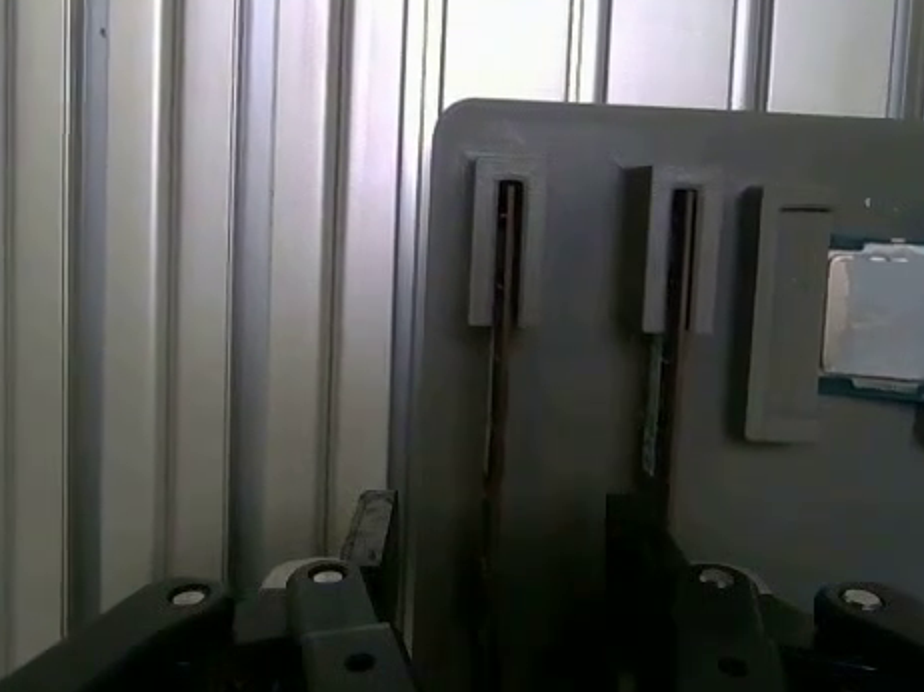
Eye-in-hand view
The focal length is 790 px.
Which way should the wrist camera pan, left or right, to bring the grey holder block at (787, 217) to the middle of the image?
=> right
Looking at this photo directly, which side of the picture is the square processor on, left or right?
=> right
